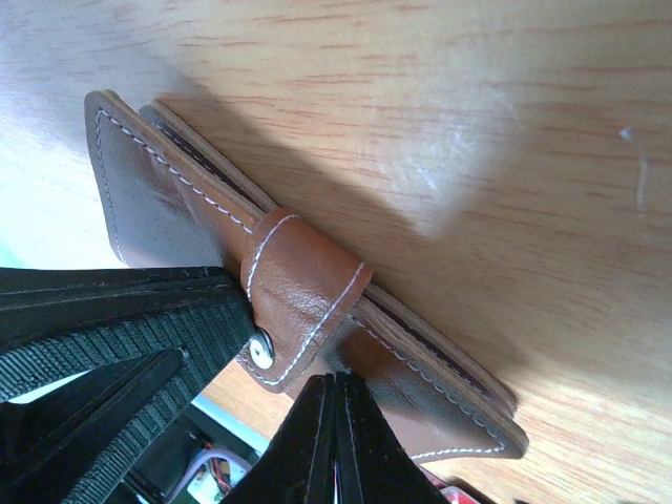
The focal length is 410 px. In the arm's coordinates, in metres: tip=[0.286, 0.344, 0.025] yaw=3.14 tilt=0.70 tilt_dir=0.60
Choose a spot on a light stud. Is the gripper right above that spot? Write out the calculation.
Light stud: pixel (260, 352)
Going straight down, the gripper lands at: (373, 343)
Offset right in the image ≈ -0.016 m
Offset up in the image ≈ 0.011 m (as if seen from straight overhead; perspective puts the point's pixel below the landing spot)
Image right, in the arm's axes = (cos(yaw), sin(yaw)) = (cos(3.14), sin(3.14)) = (-1.000, 0.002)
Image up, in the arm's axes = (-sin(yaw), cos(yaw)) = (-0.002, -1.000)
Move = offset right × image right + offset up × image up = -0.016 × (-1.000, 0.002) + 0.011 × (-0.002, -1.000) = (0.016, -0.011) m
Target = tip + move = (0.286, 0.344) + (0.016, -0.011) = (0.302, 0.333) m
Length of the move = √(0.016² + (-0.011)²) = 0.019 m
Lined up (within 0.02 m)? 0.019 < 0.02, so yes
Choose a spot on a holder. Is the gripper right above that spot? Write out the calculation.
Holder: pixel (420, 358)
Going straight down, the gripper lands at: (373, 343)
Offset right in the image ≈ 0.015 m
Offset up in the image ≈ 0.026 m (as if seen from straight overhead; perspective puts the point's pixel below the landing spot)
Image right, in the arm's axes = (cos(yaw), sin(yaw)) = (cos(3.14), sin(3.14)) = (-1.000, 0.002)
Image up, in the arm's axes = (-sin(yaw), cos(yaw)) = (-0.002, -1.000)
Move = offset right × image right + offset up × image up = 0.015 × (-1.000, 0.002) + 0.026 × (-0.002, -1.000) = (-0.015, -0.026) m
Target = tip + move = (0.286, 0.344) + (-0.015, -0.026) = (0.271, 0.318) m
Length of the move = √((-0.015)² + (-0.026)²) = 0.030 m
Lined up (within 0.02 m)? 0.030 ≥ 0.02, so no
